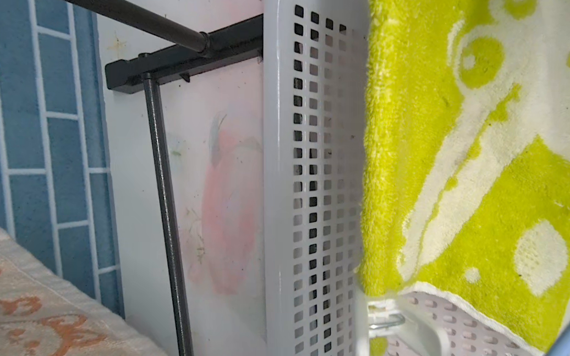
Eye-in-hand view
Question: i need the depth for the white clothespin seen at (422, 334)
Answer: ~27.2 centimeters

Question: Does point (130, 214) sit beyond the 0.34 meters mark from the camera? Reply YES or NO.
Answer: YES

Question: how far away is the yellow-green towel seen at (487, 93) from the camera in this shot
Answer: ~19.1 centimeters

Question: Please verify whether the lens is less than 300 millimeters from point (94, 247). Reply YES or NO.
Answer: NO

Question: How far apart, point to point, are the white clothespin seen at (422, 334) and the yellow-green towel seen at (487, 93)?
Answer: ~18.1 centimeters

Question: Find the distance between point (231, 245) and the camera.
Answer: ~40.1 centimeters

